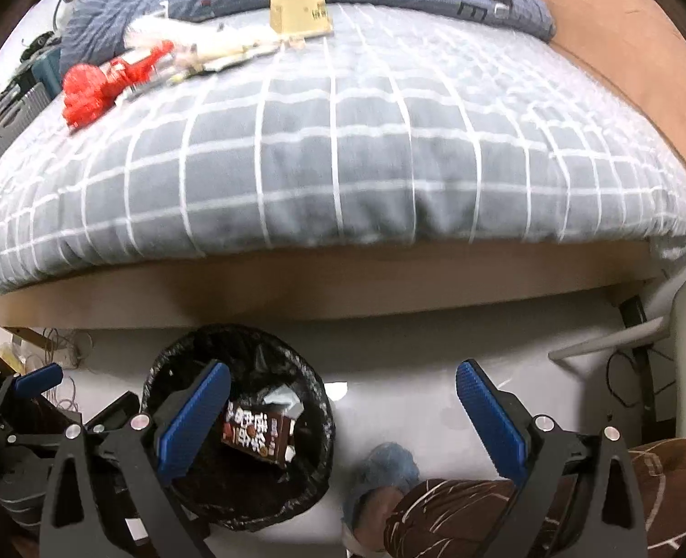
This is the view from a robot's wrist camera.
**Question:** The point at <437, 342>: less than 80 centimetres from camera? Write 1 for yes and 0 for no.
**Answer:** 1

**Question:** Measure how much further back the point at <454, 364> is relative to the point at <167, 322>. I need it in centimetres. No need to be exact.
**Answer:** 24 centimetres behind.

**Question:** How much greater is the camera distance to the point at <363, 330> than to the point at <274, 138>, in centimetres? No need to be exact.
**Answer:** About 46 centimetres further away.

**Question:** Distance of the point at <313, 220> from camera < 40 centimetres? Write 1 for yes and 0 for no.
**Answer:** 1

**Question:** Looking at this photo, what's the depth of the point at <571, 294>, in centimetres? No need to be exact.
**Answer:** 67 centimetres from the camera.

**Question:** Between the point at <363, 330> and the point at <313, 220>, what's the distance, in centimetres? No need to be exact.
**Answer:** ~47 centimetres

